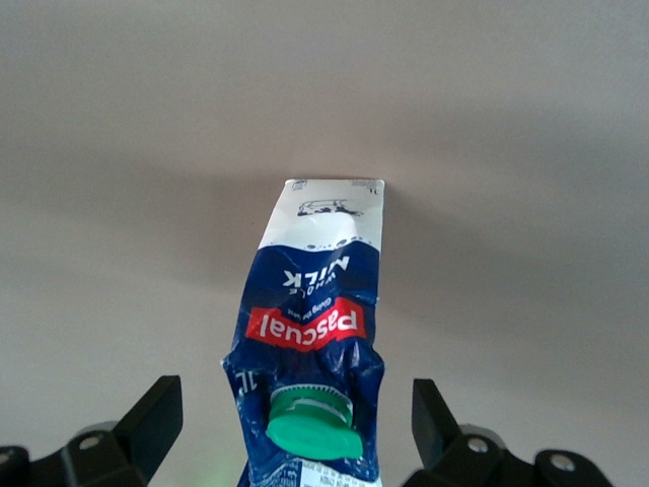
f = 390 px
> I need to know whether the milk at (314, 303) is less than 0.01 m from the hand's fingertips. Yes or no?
No
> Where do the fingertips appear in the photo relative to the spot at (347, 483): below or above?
Above
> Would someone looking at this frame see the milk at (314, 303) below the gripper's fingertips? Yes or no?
No
